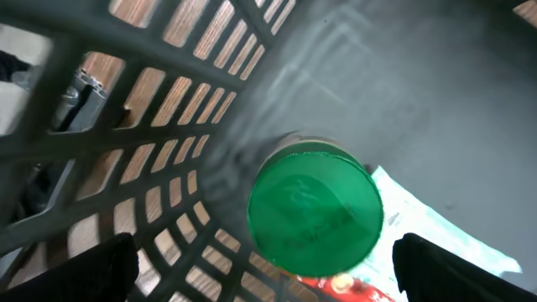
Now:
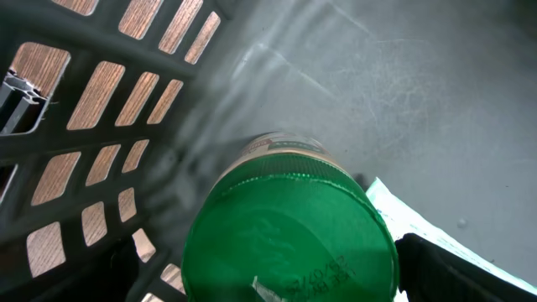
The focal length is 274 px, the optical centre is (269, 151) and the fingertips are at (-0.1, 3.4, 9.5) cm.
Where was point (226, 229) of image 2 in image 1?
[275, 186]
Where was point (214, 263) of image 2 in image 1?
[267, 208]
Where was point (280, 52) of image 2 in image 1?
[306, 71]
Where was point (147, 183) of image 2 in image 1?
[204, 168]
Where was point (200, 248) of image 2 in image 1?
[259, 198]
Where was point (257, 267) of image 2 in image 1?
[294, 211]
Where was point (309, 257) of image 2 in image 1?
[327, 204]
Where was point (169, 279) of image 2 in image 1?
[223, 241]
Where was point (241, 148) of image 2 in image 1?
[276, 143]
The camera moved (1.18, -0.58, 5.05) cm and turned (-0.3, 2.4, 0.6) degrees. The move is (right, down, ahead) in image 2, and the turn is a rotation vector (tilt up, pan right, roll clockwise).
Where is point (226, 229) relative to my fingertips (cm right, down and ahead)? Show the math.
In image 1: (275, 186)
Lens distortion: small
With the camera's turn undone = (275, 186) rotated by (0.3, -2.4, -0.6) degrees = (264, 185)
Shift in y = 185 - 229 = -44 px
Pixels from centre = 185 - 151 = 34 px
Depth = (focal length · move down - pixels from centre · move ahead) / shift = (274 · (-0.58) - 34 · 5.05) / (-44) = (-158.92 - 171.7) / (-44) = -330.62 / (-44) = 7.5 cm
Right of the camera = (x - centre x) · depth / focal length = (226 - 269) · 7.5 / 274 = -1.2 cm
Down from the camera = (y - centre y) · depth / focal length = (229 - 151) · 7.5 / 274 = 2.1 cm
Offset = (right, down, depth) - fingertips = (-1.2, 2.1, 7.5) - (-0.1, 3.4, 9.5) = (-1.1, -1.3, -2.0) cm
Between the fingers? no
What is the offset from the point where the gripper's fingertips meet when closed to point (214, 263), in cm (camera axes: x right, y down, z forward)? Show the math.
In image 1: (267, 208)
Lens distortion: small
With the camera's turn undone = (267, 208) rotated by (0.3, -2.4, -0.6) degrees = (256, 207)
Shift in y = 207 - 263 = -56 px
Pixels from centre = 207 - 151 = 56 px
Depth = (focal length · move down - pixels from centre · move ahead) / shift = (274 · (-0.58) - 56 · 5.05) / (-56) = (-158.92 - 282.8) / (-56) = -441.72 / (-56) = 7.9 cm
Right of the camera = (x - centre x) · depth / focal length = (214 - 269) · 7.9 / 274 = -1.6 cm
Down from the camera = (y - centre y) · depth / focal length = (263 - 151) · 7.9 / 274 = 3.2 cm
Offset = (right, down, depth) - fingertips = (-1.6, 3.2, 7.9) - (-0.1, 3.4, 9.5) = (-1.5, -0.2, -1.6) cm
Between the fingers? yes
